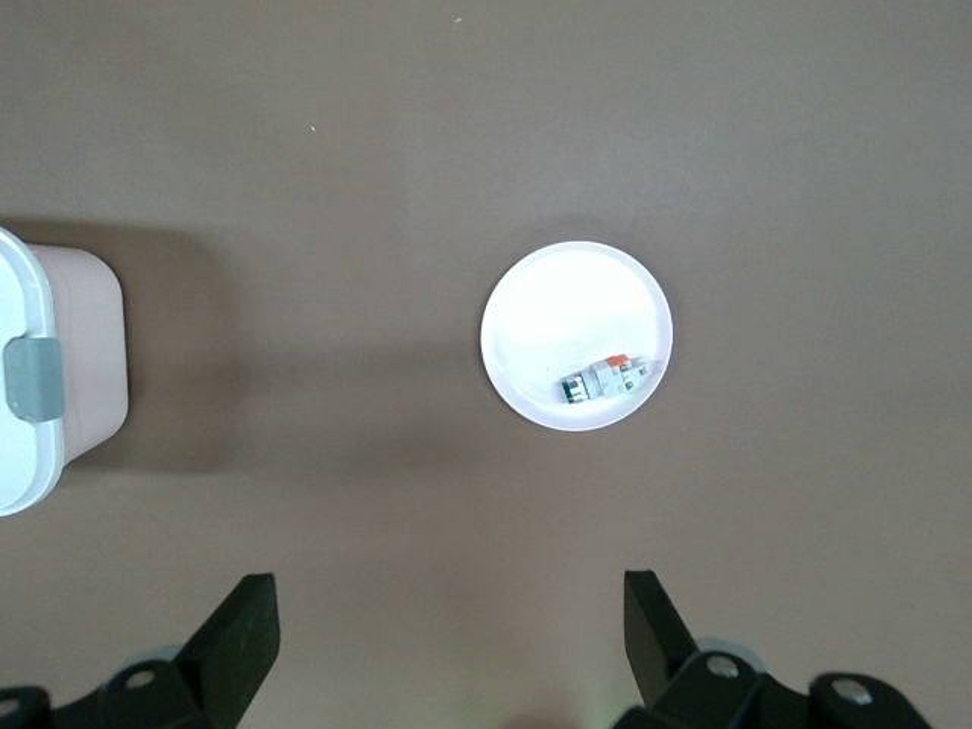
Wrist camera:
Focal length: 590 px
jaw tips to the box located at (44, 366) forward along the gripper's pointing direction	0.286 m
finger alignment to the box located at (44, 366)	left by 0.324 m, then up by 0.027 m
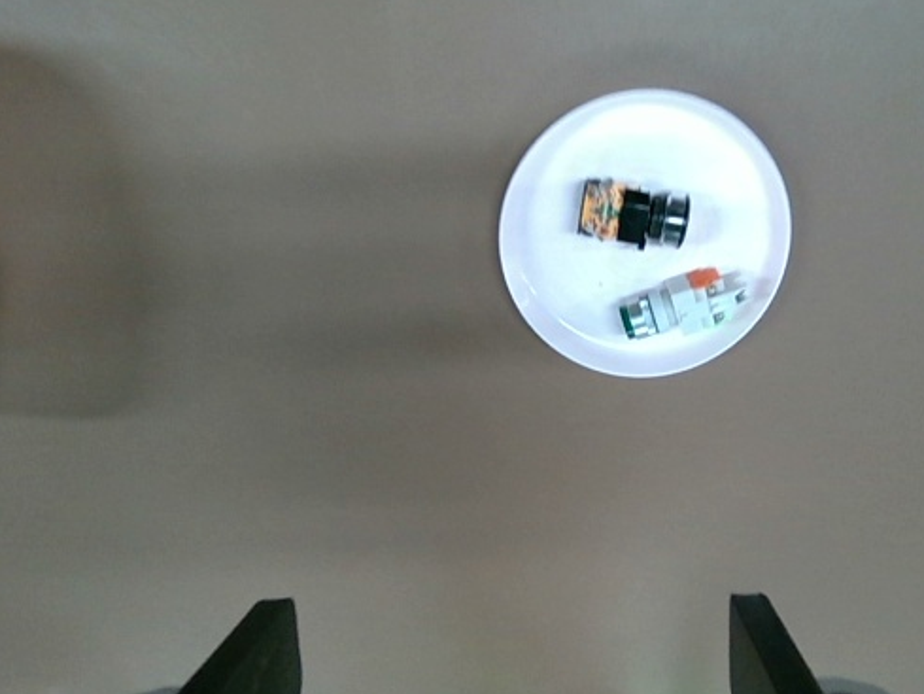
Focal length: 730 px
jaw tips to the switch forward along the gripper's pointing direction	0.306 m
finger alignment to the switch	right by 0.093 m, then up by 0.049 m
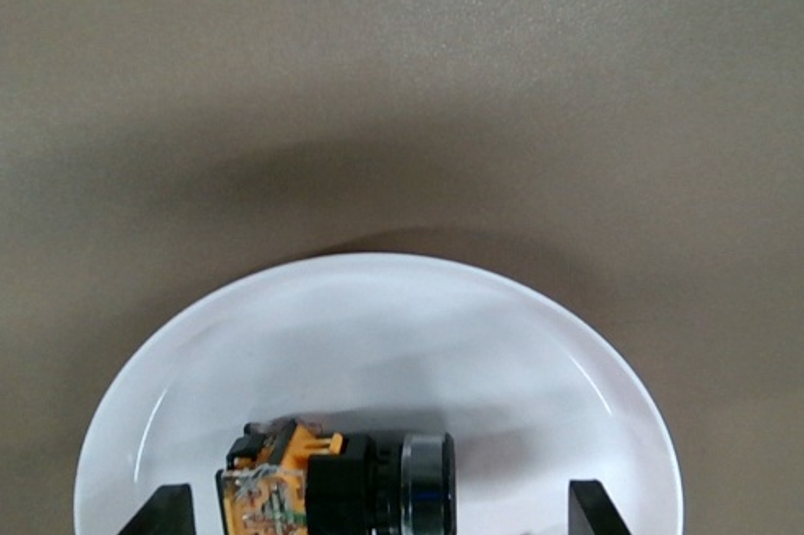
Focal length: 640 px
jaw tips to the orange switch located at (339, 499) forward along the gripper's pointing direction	0.016 m
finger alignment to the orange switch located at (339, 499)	left by 0.013 m, then down by 0.010 m
